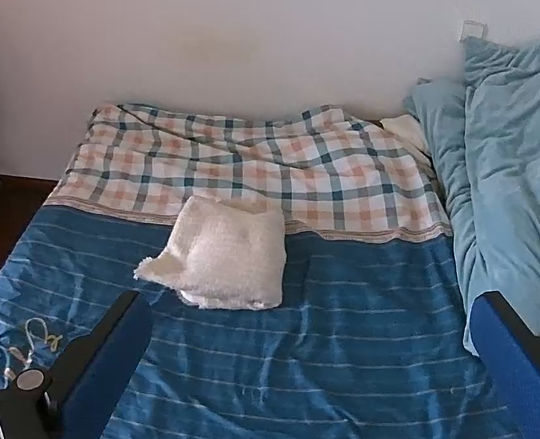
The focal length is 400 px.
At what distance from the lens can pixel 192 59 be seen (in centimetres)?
133.6

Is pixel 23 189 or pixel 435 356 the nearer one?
pixel 435 356

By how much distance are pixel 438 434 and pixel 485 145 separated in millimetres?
798

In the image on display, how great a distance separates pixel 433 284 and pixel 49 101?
1.54 meters

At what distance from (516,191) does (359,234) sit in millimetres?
440

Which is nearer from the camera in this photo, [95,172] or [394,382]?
[394,382]

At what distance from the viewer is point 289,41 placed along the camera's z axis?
126.7cm

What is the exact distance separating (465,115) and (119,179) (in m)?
1.07

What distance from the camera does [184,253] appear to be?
3.189ft

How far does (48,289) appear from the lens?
873 mm

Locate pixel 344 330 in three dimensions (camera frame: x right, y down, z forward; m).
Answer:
(0.161, 0.250, 0.911)

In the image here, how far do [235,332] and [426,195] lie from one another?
671 millimetres

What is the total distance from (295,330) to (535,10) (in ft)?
4.09

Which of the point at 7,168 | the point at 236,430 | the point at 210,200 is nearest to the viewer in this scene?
the point at 236,430

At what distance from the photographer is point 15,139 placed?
164.6 cm

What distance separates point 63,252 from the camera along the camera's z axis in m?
0.95

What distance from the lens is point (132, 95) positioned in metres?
1.45

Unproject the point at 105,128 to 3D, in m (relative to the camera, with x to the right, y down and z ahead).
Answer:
(-0.585, -0.304, 1.374)

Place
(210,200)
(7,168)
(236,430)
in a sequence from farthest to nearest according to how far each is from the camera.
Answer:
(7,168) → (210,200) → (236,430)

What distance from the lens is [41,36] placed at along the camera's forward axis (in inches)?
50.73

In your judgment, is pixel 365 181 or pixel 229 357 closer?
pixel 229 357

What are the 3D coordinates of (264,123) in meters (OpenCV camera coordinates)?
(-0.021, -0.335, 1.467)

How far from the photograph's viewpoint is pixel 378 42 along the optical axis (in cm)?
123.6
